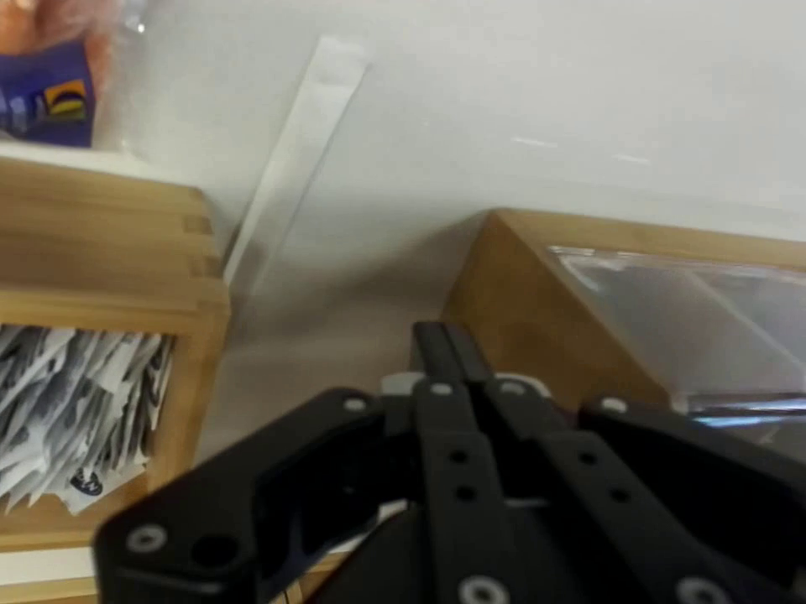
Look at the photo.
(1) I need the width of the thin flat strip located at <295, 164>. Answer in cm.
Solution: 1.5 centimetres
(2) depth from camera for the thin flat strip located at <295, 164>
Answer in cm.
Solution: 19.3 centimetres
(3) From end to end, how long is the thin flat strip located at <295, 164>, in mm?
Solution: 89 millimetres
